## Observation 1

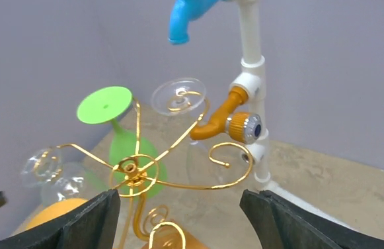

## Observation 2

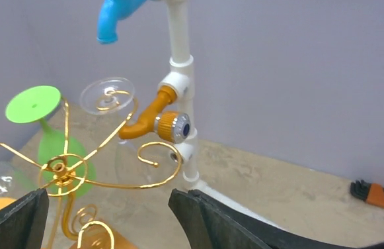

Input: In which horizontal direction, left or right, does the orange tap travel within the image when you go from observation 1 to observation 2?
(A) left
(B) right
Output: (A) left
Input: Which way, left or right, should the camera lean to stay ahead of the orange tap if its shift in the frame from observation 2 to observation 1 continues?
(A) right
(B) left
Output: (A) right
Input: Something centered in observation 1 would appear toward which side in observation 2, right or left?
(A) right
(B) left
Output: (B) left
